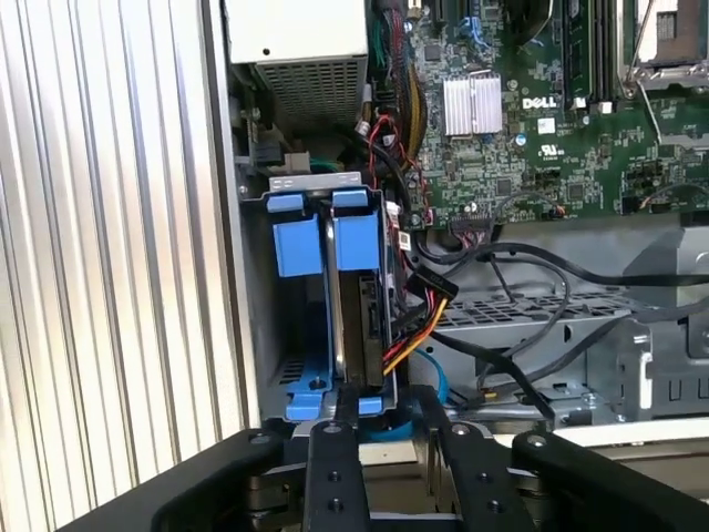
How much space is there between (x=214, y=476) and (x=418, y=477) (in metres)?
0.15

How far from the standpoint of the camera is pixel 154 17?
35.1 cm

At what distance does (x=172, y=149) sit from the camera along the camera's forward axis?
36.2 cm

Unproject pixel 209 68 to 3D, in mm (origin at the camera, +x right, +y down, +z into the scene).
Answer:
(-65, -91, 194)

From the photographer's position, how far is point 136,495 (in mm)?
85

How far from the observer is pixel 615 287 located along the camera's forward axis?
34.0 cm

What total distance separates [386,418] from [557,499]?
0.14m

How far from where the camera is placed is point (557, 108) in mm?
340

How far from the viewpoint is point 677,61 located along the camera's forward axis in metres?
0.34

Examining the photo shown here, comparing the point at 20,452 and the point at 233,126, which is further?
the point at 20,452

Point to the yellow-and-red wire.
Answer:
(412,334)

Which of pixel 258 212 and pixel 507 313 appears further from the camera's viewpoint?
pixel 507 313

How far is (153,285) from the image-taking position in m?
0.37

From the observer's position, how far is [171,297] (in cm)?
37.6

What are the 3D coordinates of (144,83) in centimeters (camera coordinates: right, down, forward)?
(-17.3, -15.4, 35.6)

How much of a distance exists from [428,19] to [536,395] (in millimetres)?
279

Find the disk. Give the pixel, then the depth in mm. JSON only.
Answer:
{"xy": [360, 245], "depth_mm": 214}

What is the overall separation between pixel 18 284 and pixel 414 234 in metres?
0.34

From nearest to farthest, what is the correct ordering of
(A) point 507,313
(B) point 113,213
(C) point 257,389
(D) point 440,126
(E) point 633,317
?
(C) point 257,389 < (E) point 633,317 < (A) point 507,313 < (D) point 440,126 < (B) point 113,213
